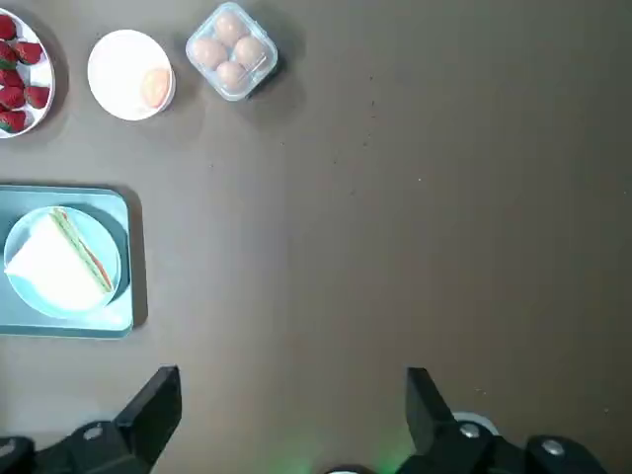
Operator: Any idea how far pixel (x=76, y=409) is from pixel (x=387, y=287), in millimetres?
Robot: The distance is about 593 mm.
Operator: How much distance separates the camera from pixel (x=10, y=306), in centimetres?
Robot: It's 63.8 cm away.
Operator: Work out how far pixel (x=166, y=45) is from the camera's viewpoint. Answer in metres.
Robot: 0.561 m or so.
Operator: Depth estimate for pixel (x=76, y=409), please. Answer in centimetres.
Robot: The depth is 67.9 cm.
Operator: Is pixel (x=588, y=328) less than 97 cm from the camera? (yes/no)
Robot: Yes
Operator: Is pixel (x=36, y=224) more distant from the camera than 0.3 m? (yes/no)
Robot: Yes
